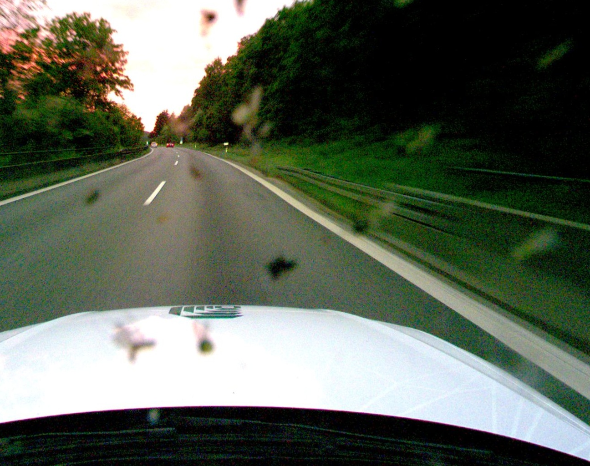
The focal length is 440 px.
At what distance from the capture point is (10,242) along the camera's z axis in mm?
6328

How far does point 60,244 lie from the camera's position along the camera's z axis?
20.6 feet

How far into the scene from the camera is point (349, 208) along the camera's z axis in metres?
8.99

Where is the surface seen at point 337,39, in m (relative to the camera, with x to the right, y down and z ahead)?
(2.74, -11.91, 27.26)

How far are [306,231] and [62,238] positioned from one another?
4091 mm

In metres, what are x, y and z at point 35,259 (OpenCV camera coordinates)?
(-3.42, 0.41, 5.50)

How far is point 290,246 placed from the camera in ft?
22.4

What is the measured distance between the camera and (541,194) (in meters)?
12.0

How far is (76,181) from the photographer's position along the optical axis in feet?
52.8

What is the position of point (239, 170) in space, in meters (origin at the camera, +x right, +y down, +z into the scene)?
(-2.93, -3.21, 23.28)

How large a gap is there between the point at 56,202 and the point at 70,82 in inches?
1264

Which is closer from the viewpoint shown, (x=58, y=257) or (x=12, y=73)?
(x=58, y=257)

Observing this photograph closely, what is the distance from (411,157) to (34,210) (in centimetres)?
1302

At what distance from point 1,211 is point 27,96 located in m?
29.0

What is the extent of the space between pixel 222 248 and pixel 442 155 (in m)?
11.7

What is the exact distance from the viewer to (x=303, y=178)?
13.3m

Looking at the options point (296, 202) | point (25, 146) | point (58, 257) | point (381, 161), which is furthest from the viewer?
point (25, 146)

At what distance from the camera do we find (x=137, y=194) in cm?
1244

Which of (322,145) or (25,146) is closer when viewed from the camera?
(322,145)

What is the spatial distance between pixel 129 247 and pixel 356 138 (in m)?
17.4

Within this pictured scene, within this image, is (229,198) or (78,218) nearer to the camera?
(78,218)

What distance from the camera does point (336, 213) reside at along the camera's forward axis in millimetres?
9625

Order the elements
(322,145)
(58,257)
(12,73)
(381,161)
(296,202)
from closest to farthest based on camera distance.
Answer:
1. (58,257)
2. (296,202)
3. (381,161)
4. (322,145)
5. (12,73)
